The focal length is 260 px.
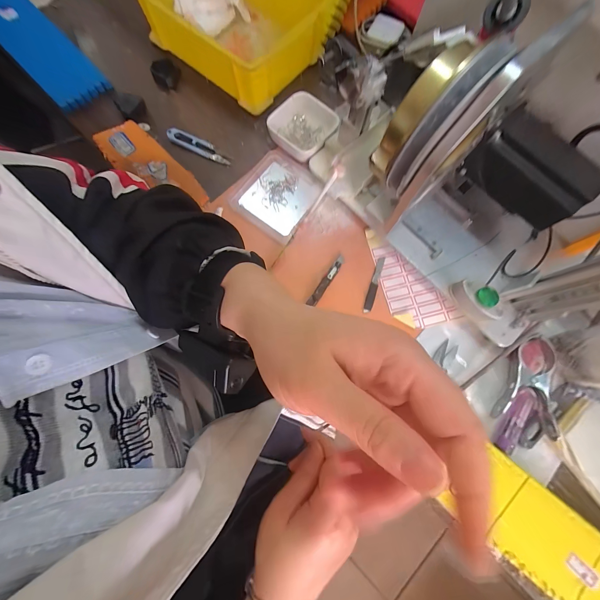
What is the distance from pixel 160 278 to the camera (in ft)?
0.677

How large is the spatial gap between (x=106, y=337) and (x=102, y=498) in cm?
11.1

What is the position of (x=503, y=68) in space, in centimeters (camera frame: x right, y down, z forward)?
(12.9, -14.7, 16.8)

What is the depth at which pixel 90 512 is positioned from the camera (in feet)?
0.482

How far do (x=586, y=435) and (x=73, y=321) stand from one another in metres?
0.531

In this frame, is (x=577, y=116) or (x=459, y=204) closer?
(x=577, y=116)

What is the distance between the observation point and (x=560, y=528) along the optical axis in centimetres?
27.0

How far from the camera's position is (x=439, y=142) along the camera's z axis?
201 millimetres

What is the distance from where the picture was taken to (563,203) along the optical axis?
257mm

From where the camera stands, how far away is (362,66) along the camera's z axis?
0.818ft

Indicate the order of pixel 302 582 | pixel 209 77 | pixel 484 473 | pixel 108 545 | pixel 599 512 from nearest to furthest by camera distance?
pixel 484 473
pixel 108 545
pixel 302 582
pixel 599 512
pixel 209 77

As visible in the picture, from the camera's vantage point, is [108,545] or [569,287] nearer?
[108,545]

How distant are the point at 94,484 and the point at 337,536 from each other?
0.546ft

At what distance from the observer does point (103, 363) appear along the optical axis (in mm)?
195

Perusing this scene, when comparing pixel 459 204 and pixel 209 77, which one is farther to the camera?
pixel 209 77

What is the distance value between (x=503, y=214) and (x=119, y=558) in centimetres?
48.7

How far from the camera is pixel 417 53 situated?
226mm

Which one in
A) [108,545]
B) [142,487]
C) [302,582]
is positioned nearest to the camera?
[108,545]

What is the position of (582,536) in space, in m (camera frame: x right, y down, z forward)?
(0.289, 0.242, 0.271)

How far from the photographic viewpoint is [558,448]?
30.7cm

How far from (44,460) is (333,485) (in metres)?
0.192

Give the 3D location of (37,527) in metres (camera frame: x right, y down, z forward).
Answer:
(-0.130, 0.112, 0.131)

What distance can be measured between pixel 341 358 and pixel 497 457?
291 mm
